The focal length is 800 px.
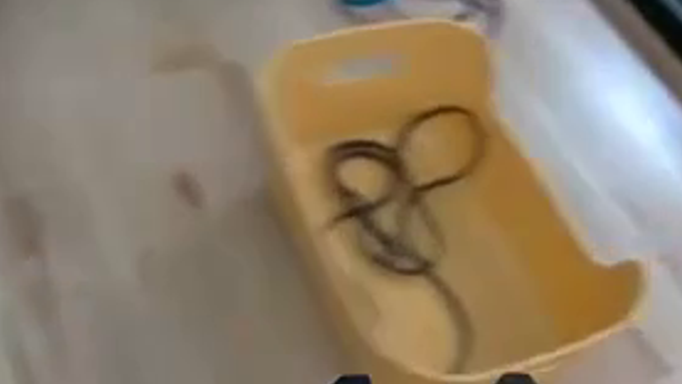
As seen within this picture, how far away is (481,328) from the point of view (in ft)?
1.02

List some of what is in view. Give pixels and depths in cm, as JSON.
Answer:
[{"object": "yellow basket", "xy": [444, 212], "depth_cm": 34.5}]

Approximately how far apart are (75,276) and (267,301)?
0.242ft

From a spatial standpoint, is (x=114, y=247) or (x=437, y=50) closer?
(x=114, y=247)

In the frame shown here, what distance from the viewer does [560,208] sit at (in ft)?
1.01

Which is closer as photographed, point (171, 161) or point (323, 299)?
point (323, 299)

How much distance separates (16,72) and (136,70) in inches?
2.07

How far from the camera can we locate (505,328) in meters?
0.31

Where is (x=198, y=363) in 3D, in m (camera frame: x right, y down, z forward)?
(-0.052, 0.063, 0.292)

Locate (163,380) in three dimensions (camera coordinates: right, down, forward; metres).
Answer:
(-0.064, 0.068, 0.286)

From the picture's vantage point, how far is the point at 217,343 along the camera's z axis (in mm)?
298

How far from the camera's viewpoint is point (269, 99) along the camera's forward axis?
0.997 feet

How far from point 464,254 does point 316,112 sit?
0.282 ft

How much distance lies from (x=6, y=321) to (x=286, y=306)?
0.10m

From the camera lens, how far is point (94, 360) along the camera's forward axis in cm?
28.8

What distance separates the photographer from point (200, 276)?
316 mm

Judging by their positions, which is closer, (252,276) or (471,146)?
(252,276)

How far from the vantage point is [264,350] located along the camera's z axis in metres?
0.30
